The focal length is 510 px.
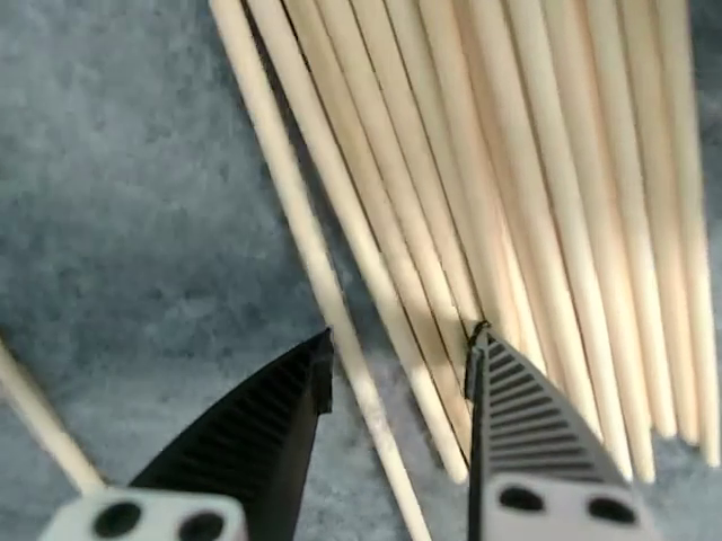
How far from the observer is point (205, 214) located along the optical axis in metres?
0.114

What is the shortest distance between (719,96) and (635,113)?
0.016 metres

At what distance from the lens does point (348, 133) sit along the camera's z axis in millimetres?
103

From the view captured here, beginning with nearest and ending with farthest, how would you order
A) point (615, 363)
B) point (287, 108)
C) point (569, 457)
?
point (569, 457)
point (287, 108)
point (615, 363)

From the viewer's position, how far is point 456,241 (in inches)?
4.47

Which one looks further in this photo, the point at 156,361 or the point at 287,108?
the point at 156,361

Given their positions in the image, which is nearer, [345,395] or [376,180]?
[376,180]

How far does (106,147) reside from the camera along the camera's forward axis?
0.354ft

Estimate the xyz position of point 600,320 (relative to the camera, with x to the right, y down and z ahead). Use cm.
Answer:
(5.7, 1.2, 12.1)

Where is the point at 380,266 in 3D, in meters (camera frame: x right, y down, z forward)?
(0.005, -0.001, 0.116)

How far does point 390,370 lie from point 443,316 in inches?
0.84

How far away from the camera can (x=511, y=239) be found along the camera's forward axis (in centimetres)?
11.5

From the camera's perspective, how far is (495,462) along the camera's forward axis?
0.273 feet

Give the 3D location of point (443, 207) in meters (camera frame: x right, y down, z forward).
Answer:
(0.018, -0.013, 0.110)

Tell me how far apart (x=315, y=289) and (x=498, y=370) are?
4.5 centimetres

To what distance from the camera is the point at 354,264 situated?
11.9cm

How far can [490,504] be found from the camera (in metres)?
0.073

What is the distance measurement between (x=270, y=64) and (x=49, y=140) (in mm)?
50

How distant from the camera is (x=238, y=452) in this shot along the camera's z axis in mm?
90

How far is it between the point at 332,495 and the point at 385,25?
126 mm

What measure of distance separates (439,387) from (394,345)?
17 mm

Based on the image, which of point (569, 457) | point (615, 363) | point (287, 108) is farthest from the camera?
point (615, 363)
